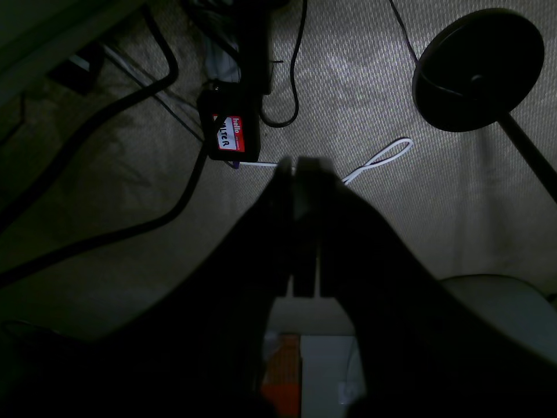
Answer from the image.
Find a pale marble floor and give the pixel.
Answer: Not visible.
Can you tell if the beige carpeted floor near (344, 75) is more than 30 centimeters away from the camera?
Answer: Yes.
